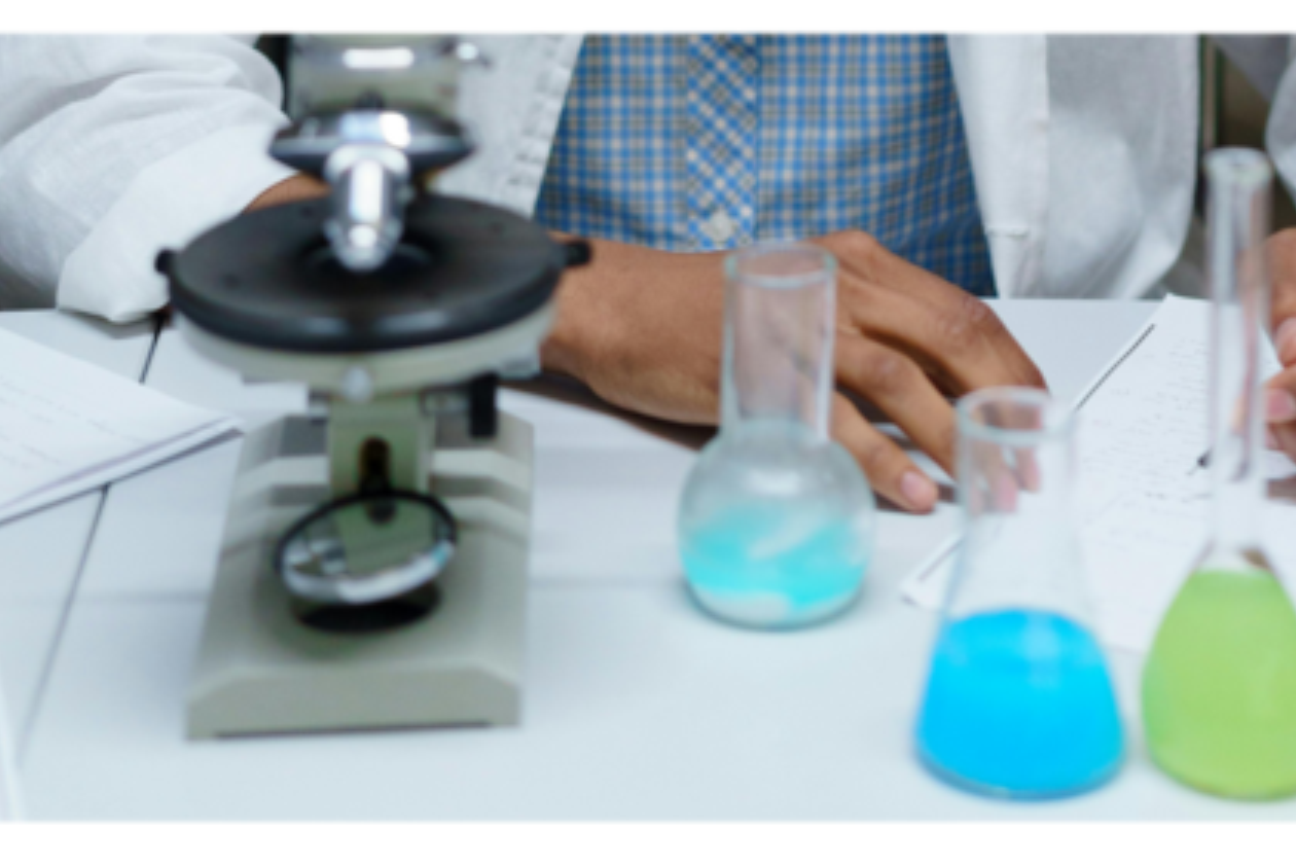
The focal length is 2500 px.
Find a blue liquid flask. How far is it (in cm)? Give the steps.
Location: (1019, 618)
Endpoints: (1010, 390), (1022, 797)
Apparent span = sqrt((1022 - 1010)^2 + (797 - 390)^2) = 407 px
Physical span ≈ 12.5 cm
Distance = focal length * physical span / apparent span = 2500 * 12.5 / 407 = 76.8 cm
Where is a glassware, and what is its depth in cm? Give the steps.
Location: (1235, 594)
Endpoints: (1235, 149), (1235, 797)
Apparent span = 797 - 149 = 648 px
Physical span ≈ 19.7 cm
Distance = focal length * physical span / apparent span = 2500 * 19.7 / 648 = 76.0 cm
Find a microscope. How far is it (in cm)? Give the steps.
Location: (381, 421)
Endpoints: (362, 729), (387, 26)
Apparent span = sqrt((387 - 362)^2 + (729 - 26)^2) = 703 px
Physical span ≈ 22.9 cm
Distance = focal length * physical span / apparent span = 2500 * 22.9 / 703 = 81.4 cm
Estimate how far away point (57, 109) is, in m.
1.22
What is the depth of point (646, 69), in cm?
137.6
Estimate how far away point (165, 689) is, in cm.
84.0
